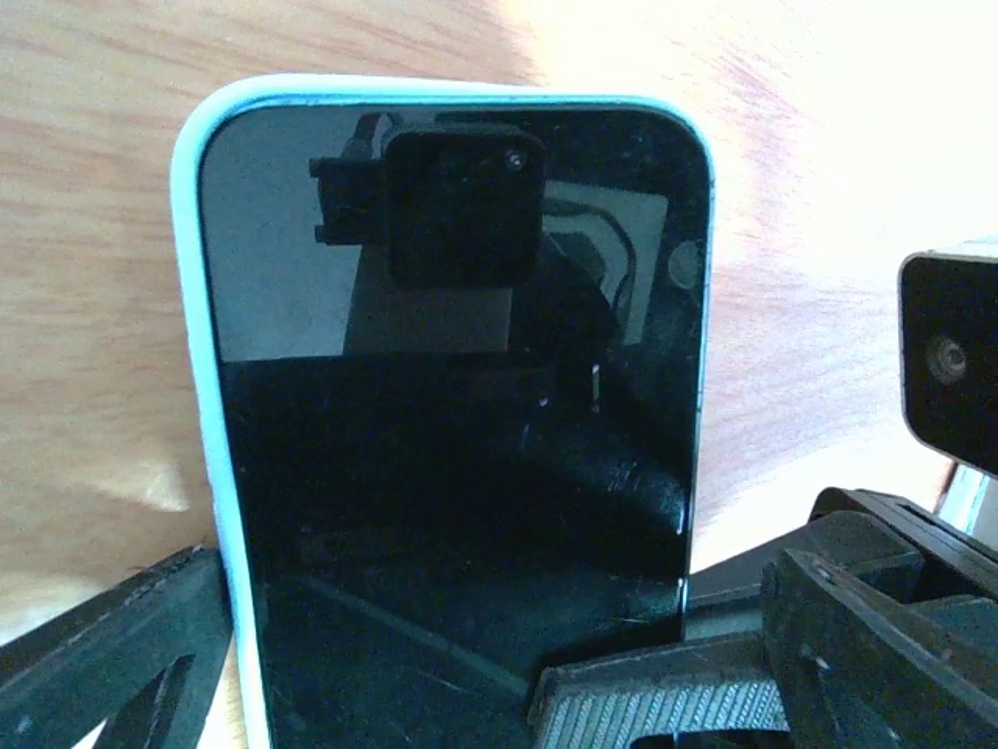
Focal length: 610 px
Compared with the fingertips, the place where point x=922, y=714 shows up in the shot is lower.
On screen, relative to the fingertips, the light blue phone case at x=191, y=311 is higher.
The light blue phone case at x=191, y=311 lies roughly 2.4 in from the fingertips.
